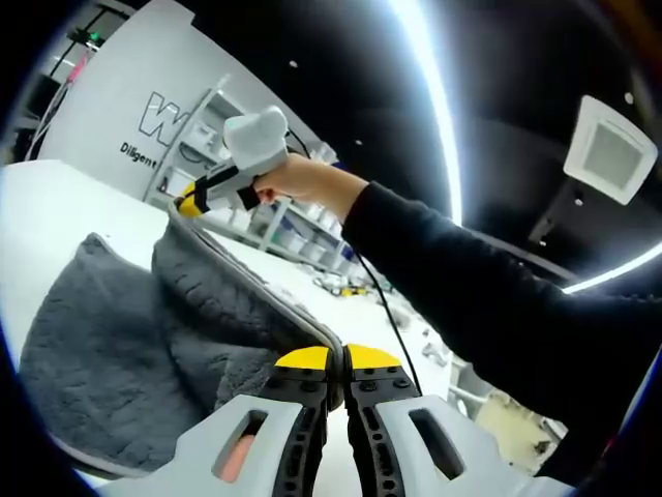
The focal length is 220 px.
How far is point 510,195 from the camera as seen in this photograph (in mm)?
2506

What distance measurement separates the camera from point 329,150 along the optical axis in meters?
2.93

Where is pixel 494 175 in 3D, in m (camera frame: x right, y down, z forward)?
(2.297, -1.017, 2.398)

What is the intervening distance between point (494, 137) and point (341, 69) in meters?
1.93

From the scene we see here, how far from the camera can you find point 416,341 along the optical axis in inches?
32.58

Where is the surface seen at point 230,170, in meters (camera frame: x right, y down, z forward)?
(-0.133, -0.097, 0.245)

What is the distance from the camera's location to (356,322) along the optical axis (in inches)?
28.98

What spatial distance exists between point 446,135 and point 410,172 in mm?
1644

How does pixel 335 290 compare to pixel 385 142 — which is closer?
pixel 335 290

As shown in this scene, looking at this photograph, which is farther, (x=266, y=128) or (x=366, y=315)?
(x=366, y=315)

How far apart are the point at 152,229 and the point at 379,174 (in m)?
4.08

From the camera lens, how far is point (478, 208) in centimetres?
345.3

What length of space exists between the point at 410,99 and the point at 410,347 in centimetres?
251.2

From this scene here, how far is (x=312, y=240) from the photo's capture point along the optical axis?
4.21 m

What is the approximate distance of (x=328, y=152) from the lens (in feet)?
9.61

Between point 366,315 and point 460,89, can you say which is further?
point 460,89

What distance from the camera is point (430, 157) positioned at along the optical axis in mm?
2895

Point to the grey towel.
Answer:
(114,352)
